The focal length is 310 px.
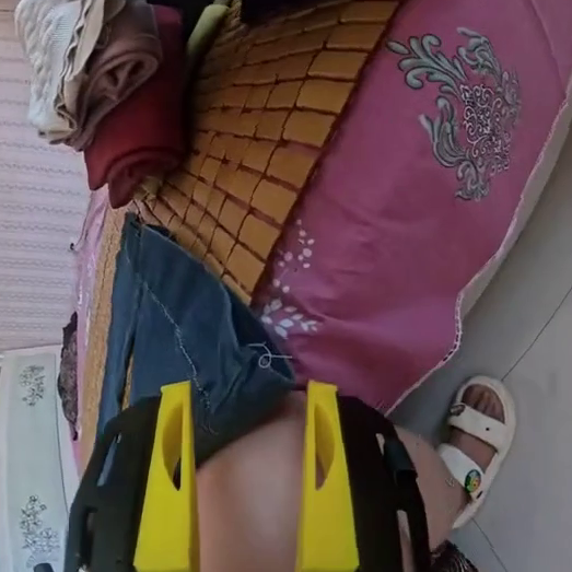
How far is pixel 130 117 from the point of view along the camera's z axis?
1.102 feet

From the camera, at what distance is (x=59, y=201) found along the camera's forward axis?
1706mm

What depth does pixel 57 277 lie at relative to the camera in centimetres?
188.5

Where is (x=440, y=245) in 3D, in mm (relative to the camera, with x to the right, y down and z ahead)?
(125, -39, 243)

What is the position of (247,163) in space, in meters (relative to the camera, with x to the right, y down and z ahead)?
(-0.030, -0.108, 0.267)

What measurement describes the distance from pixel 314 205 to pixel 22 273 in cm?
239.3

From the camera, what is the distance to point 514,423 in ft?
1.413

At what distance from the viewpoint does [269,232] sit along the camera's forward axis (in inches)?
9.08

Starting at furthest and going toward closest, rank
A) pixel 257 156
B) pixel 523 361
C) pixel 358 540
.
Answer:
pixel 523 361
pixel 257 156
pixel 358 540

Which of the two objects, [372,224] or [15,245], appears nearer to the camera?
[372,224]

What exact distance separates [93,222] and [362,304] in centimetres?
142.9

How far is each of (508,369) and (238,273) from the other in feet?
1.758

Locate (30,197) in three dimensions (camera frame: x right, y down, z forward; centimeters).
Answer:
(-158.1, -70.7, 157.7)

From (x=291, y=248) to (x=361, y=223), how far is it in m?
0.051

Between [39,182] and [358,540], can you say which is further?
[39,182]

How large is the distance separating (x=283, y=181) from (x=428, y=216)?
106mm

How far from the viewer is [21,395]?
1519 millimetres

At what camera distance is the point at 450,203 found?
0.733 ft

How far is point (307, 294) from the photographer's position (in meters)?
0.222

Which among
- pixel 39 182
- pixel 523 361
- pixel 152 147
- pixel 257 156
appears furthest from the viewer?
pixel 39 182

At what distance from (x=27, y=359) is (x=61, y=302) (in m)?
0.531

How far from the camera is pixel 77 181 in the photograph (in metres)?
1.719

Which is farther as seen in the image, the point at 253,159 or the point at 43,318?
the point at 43,318
